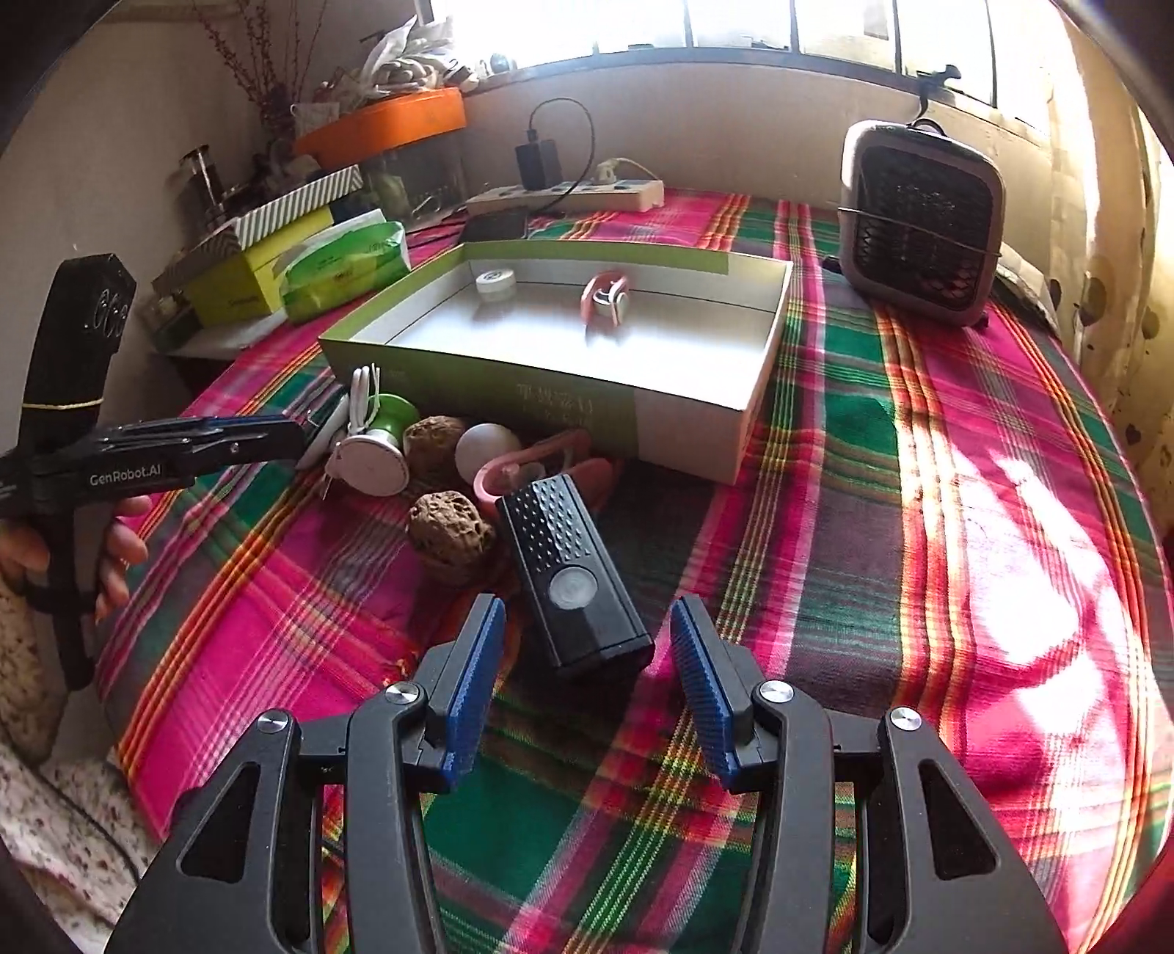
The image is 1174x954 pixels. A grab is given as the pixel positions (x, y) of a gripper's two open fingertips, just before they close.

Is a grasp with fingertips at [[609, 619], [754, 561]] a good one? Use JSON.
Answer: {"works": false, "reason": "finger_hits_object"}

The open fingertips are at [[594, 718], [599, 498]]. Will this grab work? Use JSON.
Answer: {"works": true}

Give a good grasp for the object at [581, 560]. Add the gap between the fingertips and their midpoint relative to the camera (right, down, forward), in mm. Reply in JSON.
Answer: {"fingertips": [[497, 624], [646, 567]], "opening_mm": 48, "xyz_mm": [-3, 31, 134]}

